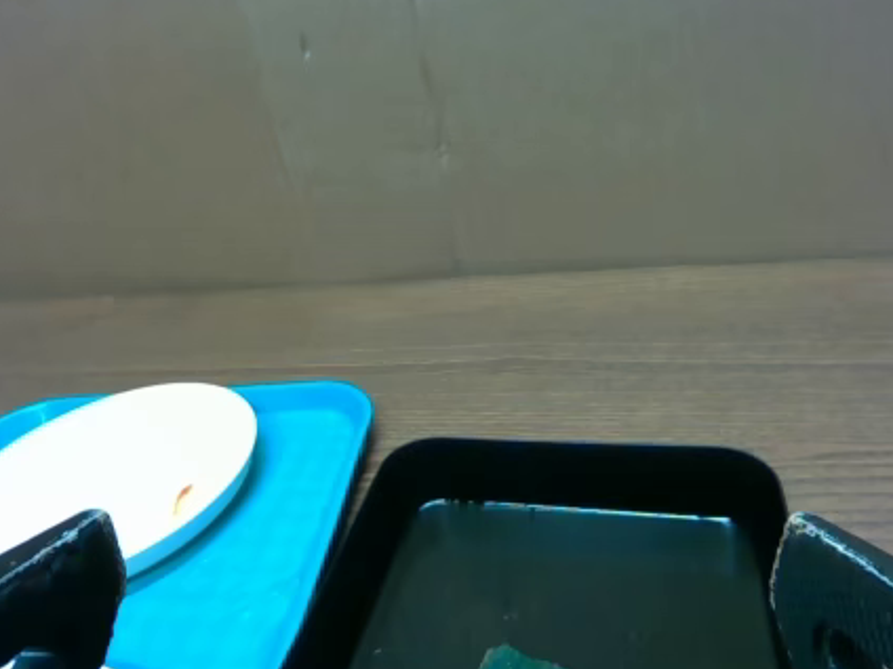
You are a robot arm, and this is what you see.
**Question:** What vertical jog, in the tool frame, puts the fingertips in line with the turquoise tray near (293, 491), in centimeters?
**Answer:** 19.9 centimeters down

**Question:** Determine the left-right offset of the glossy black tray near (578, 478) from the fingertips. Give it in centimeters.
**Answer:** 6.6 centimeters right

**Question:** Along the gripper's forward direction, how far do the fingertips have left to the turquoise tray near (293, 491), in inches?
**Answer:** Approx. 9.7 inches

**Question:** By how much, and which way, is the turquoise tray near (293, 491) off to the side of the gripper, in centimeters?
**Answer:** 9.0 centimeters left

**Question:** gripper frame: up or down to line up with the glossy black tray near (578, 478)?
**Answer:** Down

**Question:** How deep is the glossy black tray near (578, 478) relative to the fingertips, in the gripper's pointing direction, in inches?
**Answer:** Approx. 8.1 inches

